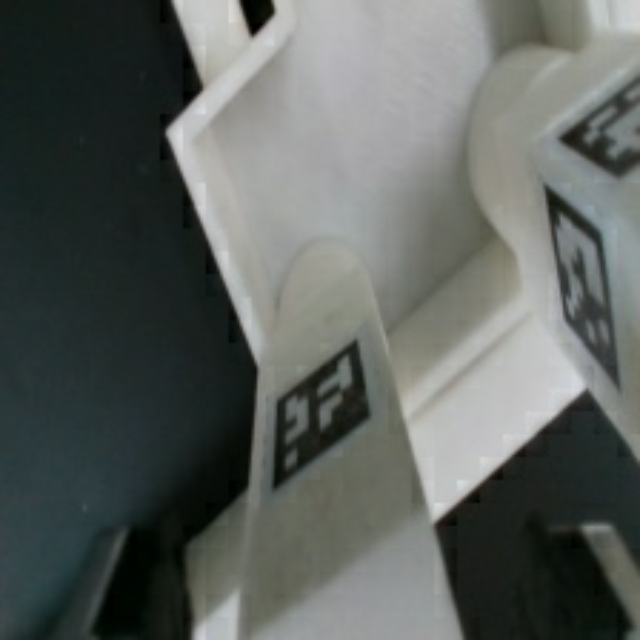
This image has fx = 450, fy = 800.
From the camera's viewpoint, is the wide flat white chair panel at [344, 158] closer in than the long white chair leg at [330, 430]? no
The white tagged block at [587, 201] — depth? (in m) A rough figure will do. Tell me briefly. Roughly 0.08 m.
For the log: distance between the long white chair leg at [330, 430] and the wide flat white chair panel at [344, 158]? (in m) A rough figure will do. Tell me briefly. Just about 0.07 m.
